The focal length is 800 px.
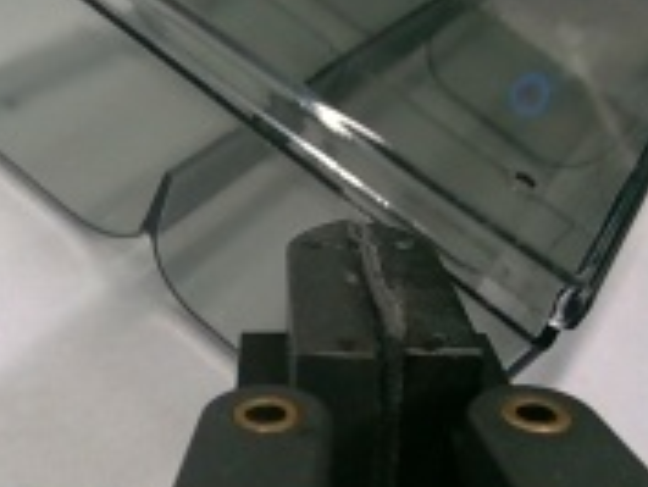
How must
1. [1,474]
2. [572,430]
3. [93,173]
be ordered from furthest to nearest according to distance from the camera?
1. [93,173]
2. [1,474]
3. [572,430]

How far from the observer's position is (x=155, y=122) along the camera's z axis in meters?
0.122

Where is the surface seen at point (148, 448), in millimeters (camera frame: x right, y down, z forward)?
(-27, 32, 121)

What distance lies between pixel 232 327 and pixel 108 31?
5.2 cm

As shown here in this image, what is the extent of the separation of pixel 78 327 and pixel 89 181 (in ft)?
0.086

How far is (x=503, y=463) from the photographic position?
0.066 meters

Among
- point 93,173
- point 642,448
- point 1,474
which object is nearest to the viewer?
point 1,474

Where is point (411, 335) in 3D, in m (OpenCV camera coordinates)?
(0.009, 0.009, 0.082)

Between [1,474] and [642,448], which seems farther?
[642,448]

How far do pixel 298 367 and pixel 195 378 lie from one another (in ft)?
0.194

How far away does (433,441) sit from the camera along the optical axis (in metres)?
0.079

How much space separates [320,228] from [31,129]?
0.209ft

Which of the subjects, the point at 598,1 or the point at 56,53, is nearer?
the point at 56,53

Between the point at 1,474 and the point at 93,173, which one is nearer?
the point at 1,474

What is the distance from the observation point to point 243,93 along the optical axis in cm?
11.4

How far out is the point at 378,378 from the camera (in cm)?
7.9

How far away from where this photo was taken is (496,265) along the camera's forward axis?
10.1 cm

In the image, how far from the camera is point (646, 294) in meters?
0.203

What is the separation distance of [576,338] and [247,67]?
104 mm

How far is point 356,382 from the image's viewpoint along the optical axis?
7.8 cm

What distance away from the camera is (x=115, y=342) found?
0.431 feet

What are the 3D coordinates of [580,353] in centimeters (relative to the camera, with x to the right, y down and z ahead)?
(5.6, 2.4, 17.8)
